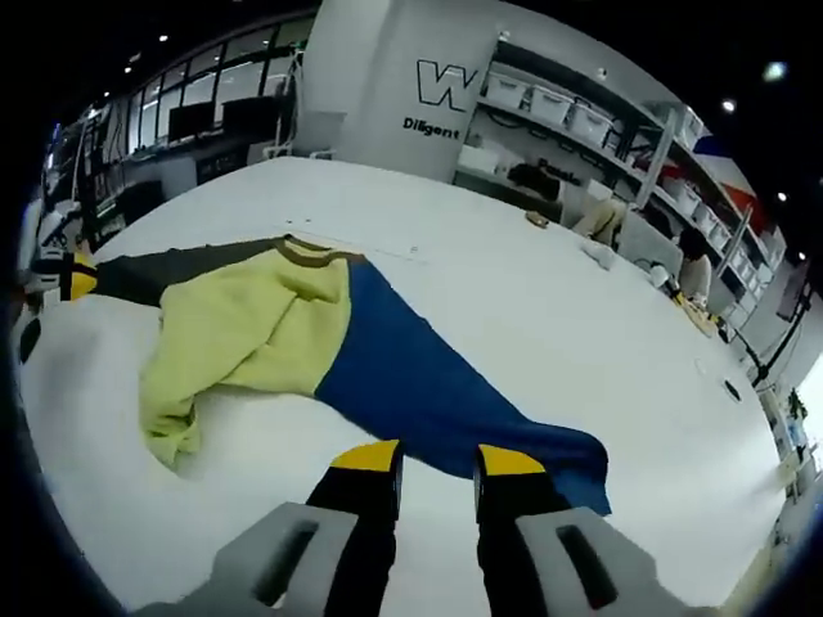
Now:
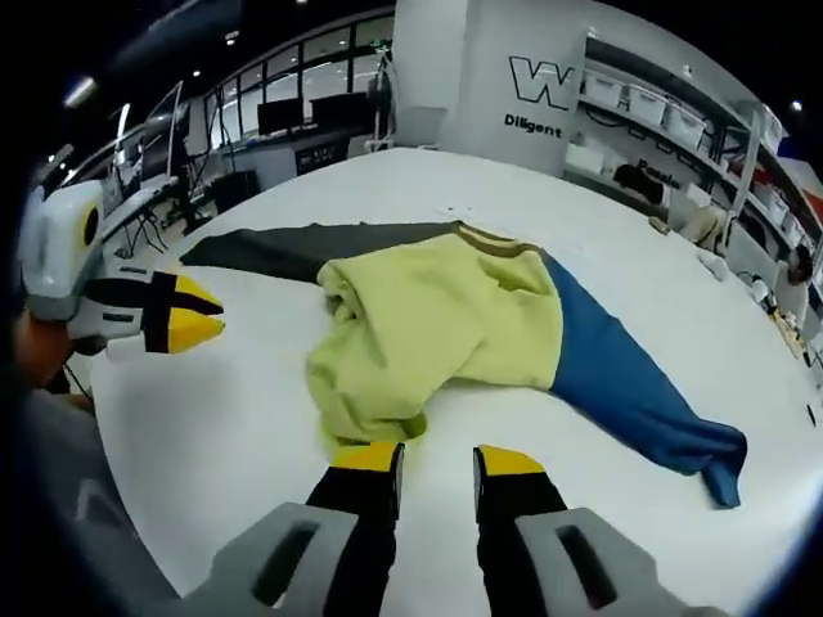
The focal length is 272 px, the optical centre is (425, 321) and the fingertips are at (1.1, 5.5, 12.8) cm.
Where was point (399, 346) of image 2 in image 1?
[175, 359]
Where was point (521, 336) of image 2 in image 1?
[301, 344]
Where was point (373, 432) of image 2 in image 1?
[166, 428]
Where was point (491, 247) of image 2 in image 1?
[306, 259]
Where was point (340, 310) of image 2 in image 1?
[164, 330]
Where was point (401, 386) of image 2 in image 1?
[172, 391]
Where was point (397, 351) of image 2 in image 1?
[171, 363]
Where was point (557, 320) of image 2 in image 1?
[342, 327]
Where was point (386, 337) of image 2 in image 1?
[166, 351]
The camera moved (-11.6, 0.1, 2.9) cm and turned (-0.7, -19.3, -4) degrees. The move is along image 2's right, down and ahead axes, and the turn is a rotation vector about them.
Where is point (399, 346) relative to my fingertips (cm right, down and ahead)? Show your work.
In image 1: (175, 359)
Lens distortion: too large to triangulate
Depth ≈ 16.9 cm
Right of the camera = (x - centre x) × depth / focal length = (399 - 425) × 16.9 / 272 = -1.6 cm
Down from the camera = (y - centre y) × depth / focal length = (346 - 321) × 16.9 / 272 = 1.6 cm
From the fingertips = (right, down, depth) - fingertips = (-1.6, 1.6, 16.9) - (1.1, 5.5, 12.8) = (-2.7, -3.9, 4.1) cm
Between the fingers? no
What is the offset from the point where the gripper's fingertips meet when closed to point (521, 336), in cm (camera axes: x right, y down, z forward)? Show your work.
In image 1: (301, 344)
Lens distortion: too large to triangulate
Depth ≈ 22.2 cm
Right of the camera ≈ 8.2 cm
Down from the camera ≈ 1.2 cm
From the fingertips = (right, down, depth) - fingertips = (8.2, 1.2, 22.2) - (1.1, 5.5, 12.8) = (7.1, -4.3, 9.4) cm
Between the fingers? no
